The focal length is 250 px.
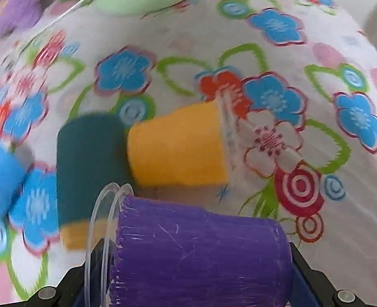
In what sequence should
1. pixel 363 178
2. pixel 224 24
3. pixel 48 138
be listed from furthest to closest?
pixel 224 24 > pixel 48 138 > pixel 363 178

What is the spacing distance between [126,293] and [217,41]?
11.85 inches

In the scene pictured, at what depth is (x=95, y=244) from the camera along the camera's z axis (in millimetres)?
89

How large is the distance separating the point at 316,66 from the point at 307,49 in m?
0.03

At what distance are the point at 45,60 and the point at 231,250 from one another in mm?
357

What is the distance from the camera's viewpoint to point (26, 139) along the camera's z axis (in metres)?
0.25

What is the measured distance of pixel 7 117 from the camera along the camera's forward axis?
26.9cm

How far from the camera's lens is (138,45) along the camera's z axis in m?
0.30

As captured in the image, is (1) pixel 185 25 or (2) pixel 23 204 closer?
(2) pixel 23 204

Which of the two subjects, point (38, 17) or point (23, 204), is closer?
point (23, 204)

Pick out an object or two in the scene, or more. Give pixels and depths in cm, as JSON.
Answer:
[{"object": "orange cup", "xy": [180, 148], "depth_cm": 17.5}, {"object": "dark teal cup", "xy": [90, 165], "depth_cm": 17.9}, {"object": "purple cup", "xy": [196, 267], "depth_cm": 8.2}]

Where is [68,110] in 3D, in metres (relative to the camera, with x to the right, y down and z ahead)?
(-0.139, -0.053, 0.265)

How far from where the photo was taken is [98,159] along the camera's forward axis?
7.16 inches

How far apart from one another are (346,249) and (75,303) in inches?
9.08

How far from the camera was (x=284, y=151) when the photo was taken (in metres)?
0.23

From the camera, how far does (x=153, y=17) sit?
32.5cm

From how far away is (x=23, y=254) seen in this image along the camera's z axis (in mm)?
200

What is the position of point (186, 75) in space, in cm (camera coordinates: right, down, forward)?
(-0.3, -8.8, 27.5)
